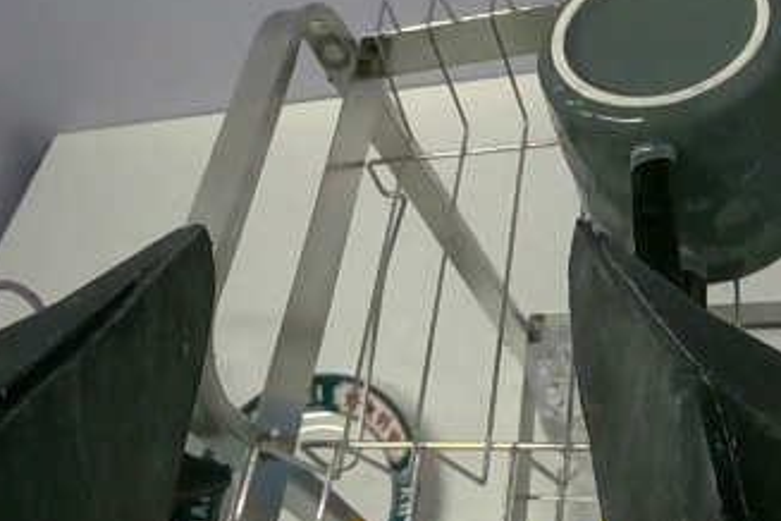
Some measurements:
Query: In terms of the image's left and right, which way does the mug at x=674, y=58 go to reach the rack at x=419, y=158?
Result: left
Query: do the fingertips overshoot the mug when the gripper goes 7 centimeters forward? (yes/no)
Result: No.
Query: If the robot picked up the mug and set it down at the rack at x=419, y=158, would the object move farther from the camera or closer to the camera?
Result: farther
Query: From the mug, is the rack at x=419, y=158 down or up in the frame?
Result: down
